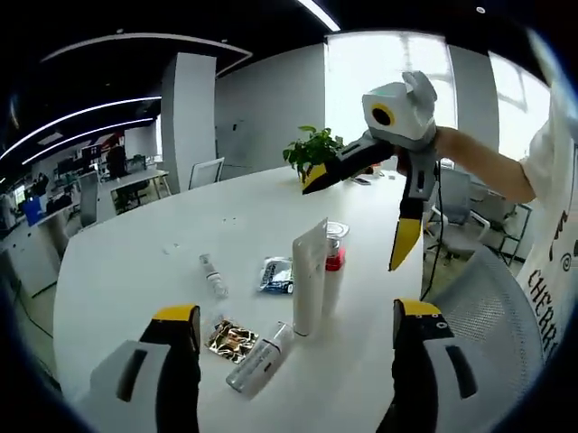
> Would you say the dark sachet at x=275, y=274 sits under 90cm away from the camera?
Yes.
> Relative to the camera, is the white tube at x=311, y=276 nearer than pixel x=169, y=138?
Yes.
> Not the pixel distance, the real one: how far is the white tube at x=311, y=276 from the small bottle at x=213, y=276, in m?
The distance from the white tube at x=311, y=276 to the small bottle at x=213, y=276 is 0.237m.
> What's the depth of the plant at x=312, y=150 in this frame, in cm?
In this image, the depth of the plant at x=312, y=150 is roughly 96.9cm.
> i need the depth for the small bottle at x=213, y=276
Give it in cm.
The small bottle at x=213, y=276 sits 33.3cm from the camera.
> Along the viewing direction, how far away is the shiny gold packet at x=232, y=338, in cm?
The range from the camera to the shiny gold packet at x=232, y=338 is 23.4cm.
